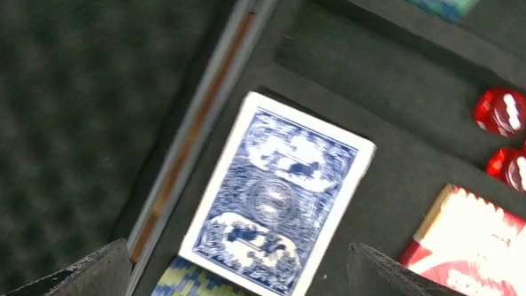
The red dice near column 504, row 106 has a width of 1.0 inches.
